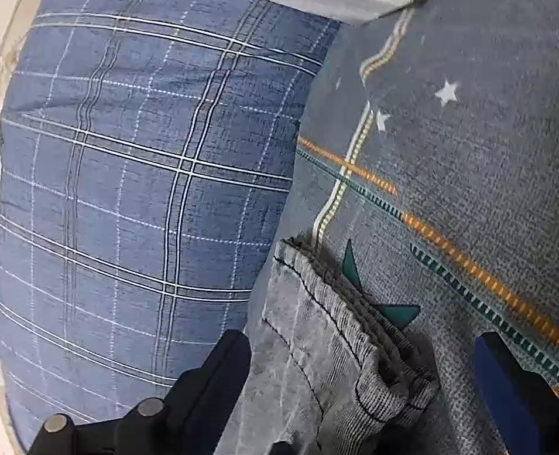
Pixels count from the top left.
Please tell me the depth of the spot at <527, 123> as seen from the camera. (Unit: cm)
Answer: 11.5
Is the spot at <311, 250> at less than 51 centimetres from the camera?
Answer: yes
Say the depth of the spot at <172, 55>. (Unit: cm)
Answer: 34.4
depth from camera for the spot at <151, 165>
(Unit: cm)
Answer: 38.1
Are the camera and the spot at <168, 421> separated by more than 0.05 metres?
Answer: yes
